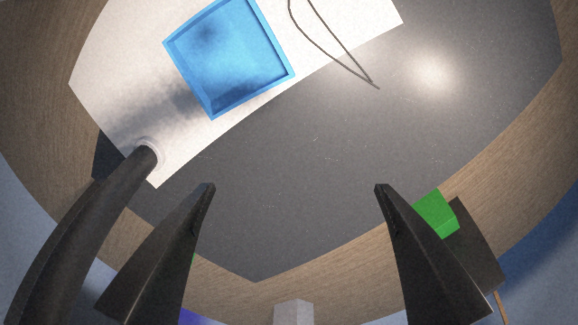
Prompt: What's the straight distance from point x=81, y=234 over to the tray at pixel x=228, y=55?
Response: 37.3 cm or so.

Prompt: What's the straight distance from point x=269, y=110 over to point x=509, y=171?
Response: 222.2 cm or so.

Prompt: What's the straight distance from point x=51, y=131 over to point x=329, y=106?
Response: 249.6 cm or so.

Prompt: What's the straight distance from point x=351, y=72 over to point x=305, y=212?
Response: 34.8 cm or so.

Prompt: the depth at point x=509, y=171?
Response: 120.9 cm.

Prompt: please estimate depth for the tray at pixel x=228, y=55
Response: It's roughly 32.6 cm from the lens.

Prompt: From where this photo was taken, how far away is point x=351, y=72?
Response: 34.0 cm or so.

